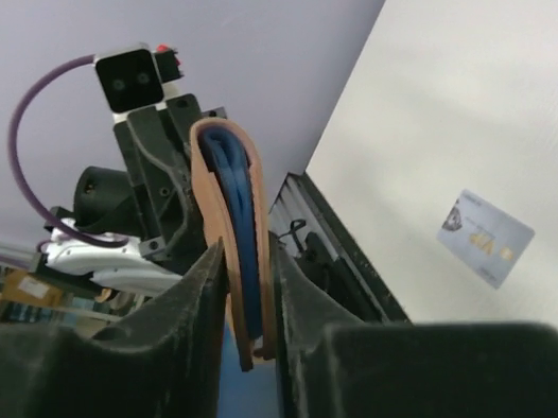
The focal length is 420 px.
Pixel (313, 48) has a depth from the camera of 70 cm.
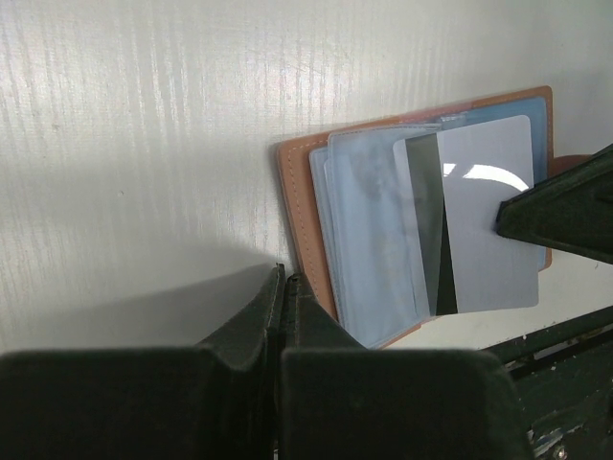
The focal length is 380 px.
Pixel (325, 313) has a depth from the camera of 10 cm.
